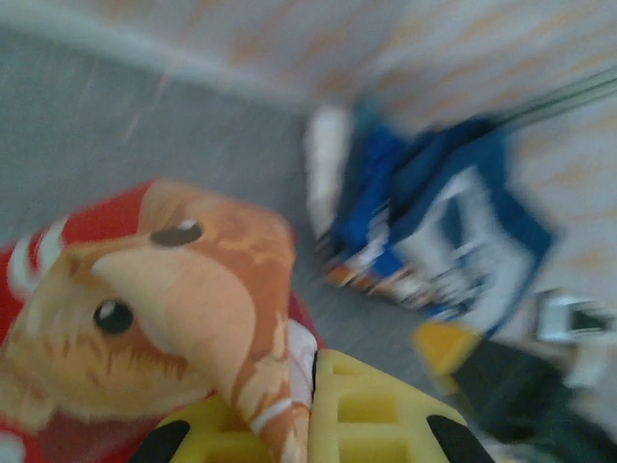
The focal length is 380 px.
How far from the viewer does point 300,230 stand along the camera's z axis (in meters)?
0.49

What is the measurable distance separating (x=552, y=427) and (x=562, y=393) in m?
0.02

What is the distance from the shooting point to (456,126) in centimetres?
45.8

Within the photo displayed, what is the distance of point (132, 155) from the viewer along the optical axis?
1.212 feet

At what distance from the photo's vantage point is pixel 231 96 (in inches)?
18.04

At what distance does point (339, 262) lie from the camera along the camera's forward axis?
19.33 inches

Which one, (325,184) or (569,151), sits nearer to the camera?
(325,184)

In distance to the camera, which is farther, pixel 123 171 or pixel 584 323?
pixel 123 171

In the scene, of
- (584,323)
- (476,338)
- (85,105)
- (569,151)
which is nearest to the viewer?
(476,338)

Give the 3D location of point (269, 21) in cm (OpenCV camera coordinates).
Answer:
(-3.7, -22.9, 40.9)

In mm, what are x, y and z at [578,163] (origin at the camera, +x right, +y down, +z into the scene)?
(448, -112, 612)

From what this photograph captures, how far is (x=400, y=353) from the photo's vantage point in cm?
58.0

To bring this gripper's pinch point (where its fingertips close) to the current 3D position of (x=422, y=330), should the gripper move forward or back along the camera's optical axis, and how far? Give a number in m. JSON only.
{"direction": "forward", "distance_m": 0.169}

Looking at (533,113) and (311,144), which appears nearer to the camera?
(311,144)

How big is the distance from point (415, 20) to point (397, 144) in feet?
0.45

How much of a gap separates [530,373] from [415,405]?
0.659 feet

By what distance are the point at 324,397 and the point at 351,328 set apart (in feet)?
1.53

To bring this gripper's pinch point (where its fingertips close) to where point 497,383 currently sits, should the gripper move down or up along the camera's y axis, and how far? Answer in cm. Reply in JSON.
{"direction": "down", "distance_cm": 5.4}

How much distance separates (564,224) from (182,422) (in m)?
0.72

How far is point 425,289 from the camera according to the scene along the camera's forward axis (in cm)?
45.7

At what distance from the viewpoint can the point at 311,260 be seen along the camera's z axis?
496 mm

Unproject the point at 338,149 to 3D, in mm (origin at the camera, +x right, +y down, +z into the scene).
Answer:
(47, -112, 510)

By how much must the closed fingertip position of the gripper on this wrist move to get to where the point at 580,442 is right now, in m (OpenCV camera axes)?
(0.170, 0.095, 0.139)

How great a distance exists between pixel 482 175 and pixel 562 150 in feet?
0.96

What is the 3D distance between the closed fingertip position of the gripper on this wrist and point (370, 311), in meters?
0.48

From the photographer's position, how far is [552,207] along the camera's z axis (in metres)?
0.64

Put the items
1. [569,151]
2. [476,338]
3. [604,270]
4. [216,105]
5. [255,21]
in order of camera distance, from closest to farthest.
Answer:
[476,338]
[255,21]
[216,105]
[604,270]
[569,151]
